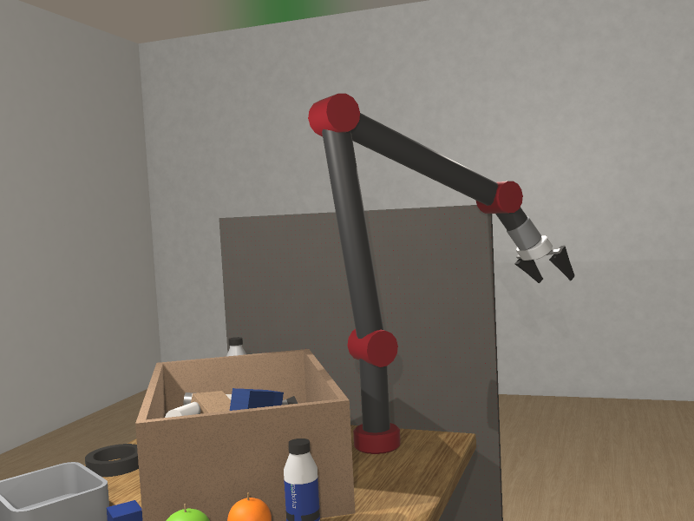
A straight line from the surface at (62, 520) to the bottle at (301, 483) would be 35.5 cm long.
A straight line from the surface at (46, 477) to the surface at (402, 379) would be 79.9 cm long.
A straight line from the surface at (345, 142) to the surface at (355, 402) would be 71.4 cm long.
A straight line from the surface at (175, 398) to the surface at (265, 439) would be 41.4 cm long.
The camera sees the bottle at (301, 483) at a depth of 92.8 cm.
